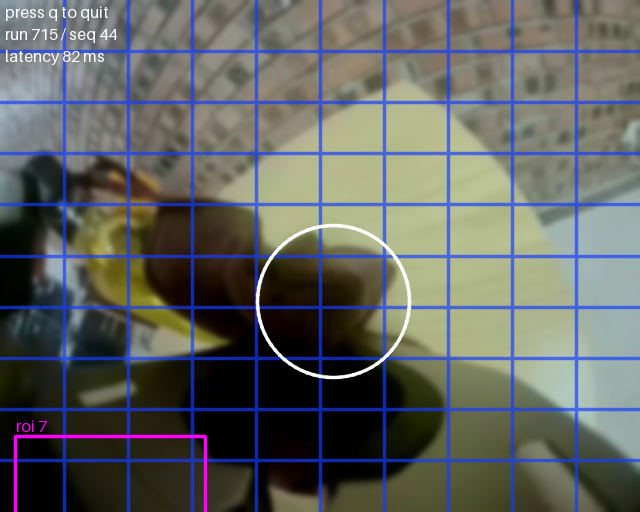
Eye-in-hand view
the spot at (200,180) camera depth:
557mm
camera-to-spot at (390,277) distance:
137mm
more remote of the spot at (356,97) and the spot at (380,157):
The spot at (356,97)
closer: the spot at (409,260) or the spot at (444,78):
The spot at (409,260)
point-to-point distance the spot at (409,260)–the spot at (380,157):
140mm
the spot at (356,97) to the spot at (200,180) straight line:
542mm
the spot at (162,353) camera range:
303mm
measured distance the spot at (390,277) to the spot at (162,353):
440mm
